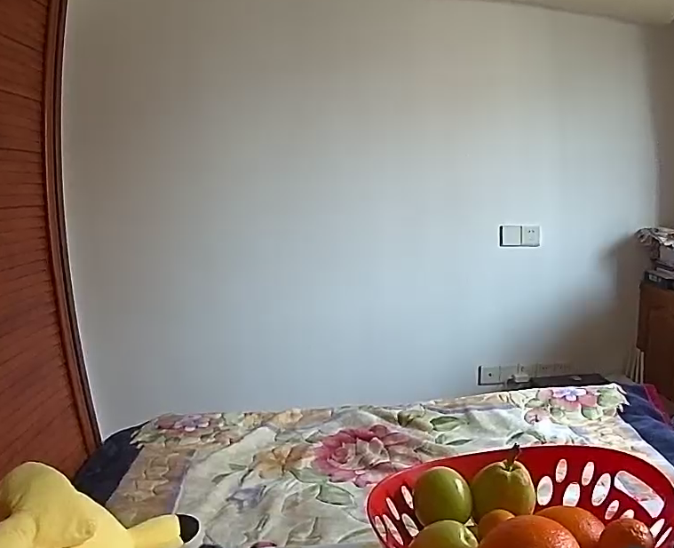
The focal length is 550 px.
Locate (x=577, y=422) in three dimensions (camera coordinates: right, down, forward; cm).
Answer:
(63.1, 37.5, 129.6)

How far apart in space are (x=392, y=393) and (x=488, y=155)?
1.074 meters

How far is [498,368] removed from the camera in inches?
88.43

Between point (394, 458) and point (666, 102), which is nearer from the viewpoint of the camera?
point (394, 458)

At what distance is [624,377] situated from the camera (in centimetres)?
220.8

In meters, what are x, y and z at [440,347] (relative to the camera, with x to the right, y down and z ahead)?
(0.433, 0.305, 2.238)

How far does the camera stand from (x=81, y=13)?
2063mm

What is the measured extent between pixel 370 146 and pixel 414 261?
49.7cm

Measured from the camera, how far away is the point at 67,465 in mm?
1108

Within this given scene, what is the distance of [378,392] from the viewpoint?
226.5 cm

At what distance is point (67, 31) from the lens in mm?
2071

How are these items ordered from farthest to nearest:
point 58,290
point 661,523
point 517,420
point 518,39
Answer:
point 518,39
point 517,420
point 58,290
point 661,523

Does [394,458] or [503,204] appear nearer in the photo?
[394,458]

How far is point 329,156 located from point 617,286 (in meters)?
1.351

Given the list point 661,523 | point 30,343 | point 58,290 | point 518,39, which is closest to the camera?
point 661,523

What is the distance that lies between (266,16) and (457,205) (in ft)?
3.683

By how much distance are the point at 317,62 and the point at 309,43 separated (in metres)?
0.091

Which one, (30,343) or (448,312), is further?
(448,312)

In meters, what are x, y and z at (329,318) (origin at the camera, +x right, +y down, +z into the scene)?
(-0.032, 0.180, 2.227)

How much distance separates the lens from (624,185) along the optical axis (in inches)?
83.95

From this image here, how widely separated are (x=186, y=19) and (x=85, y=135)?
625 millimetres

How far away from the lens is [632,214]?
214.7 cm

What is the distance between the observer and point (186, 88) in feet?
6.928
